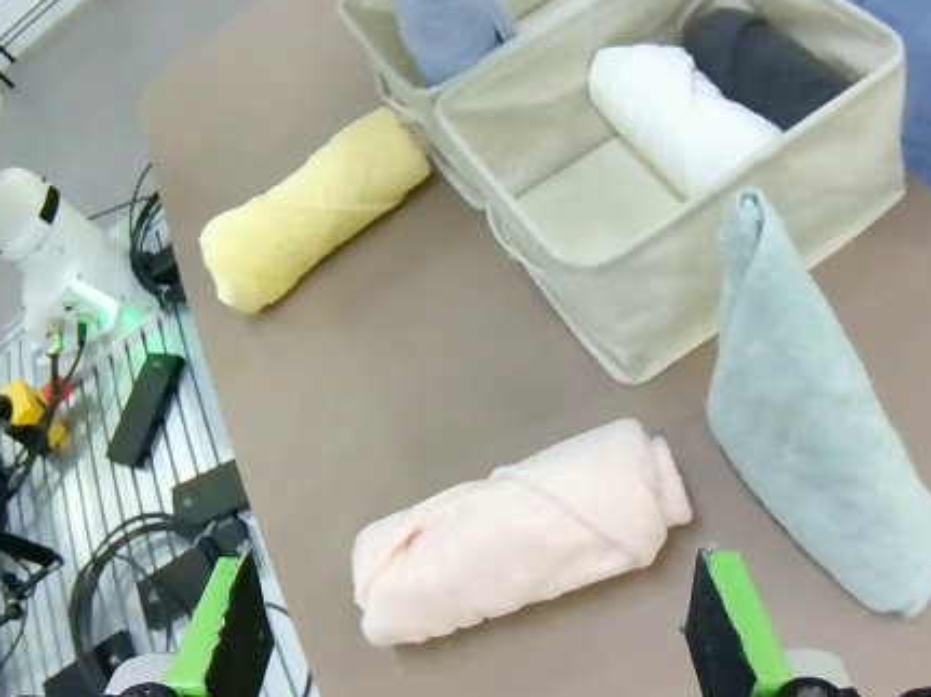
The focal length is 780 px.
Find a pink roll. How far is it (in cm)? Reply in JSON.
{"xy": [569, 518], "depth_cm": 44.4}
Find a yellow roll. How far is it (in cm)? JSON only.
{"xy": [260, 244], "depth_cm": 67.2}
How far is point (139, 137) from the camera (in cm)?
274.7
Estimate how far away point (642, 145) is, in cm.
58.7
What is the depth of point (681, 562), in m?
0.478
